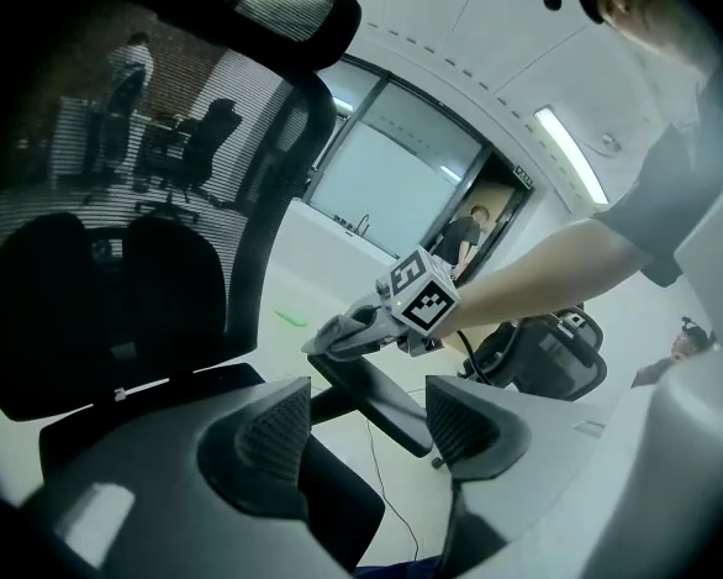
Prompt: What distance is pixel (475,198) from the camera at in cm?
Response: 226.4 centimeters

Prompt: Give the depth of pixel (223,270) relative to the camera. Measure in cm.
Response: 24.4 centimeters

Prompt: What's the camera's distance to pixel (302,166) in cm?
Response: 26.4 centimeters

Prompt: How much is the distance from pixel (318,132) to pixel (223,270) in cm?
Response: 26.6 centimeters

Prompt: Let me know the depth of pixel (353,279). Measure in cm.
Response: 190.5 centimeters

